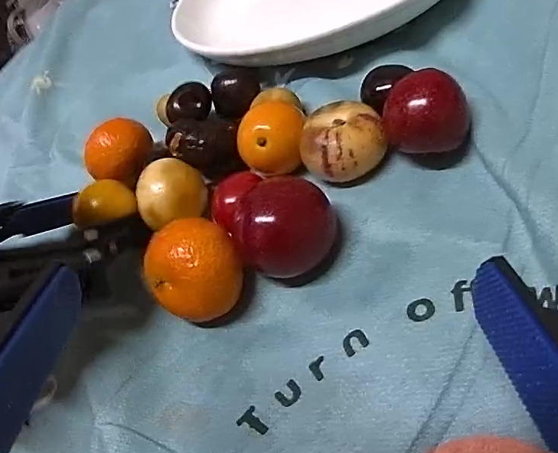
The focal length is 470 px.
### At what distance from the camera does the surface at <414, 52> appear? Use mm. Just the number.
252

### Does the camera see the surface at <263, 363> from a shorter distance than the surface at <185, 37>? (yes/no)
yes

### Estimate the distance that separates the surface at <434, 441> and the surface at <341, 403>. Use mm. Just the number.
35

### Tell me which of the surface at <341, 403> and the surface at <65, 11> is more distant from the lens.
surface at <65, 11>

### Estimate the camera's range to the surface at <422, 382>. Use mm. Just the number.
145

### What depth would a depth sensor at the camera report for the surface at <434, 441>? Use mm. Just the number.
132

